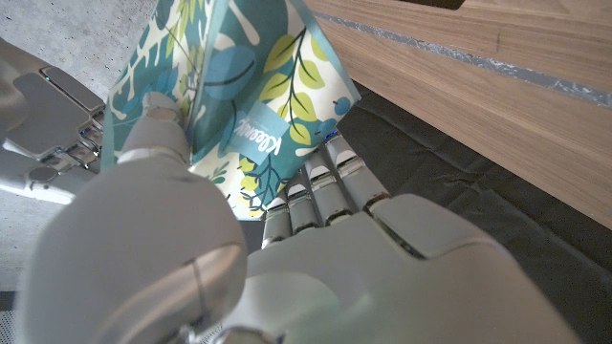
Q: What depth does the camera see the tissue box at x=239, y=96 at?
A: 9.0 cm
Q: What's the camera's distance to the point at x=549, y=47?
A: 20.3 cm
Q: What distance separates the point at x=507, y=162 from the camera?
A: 40.9 cm
Q: How far are the tissue box at x=239, y=96 and the point at x=549, y=47 from each other?
A: 29.6 cm
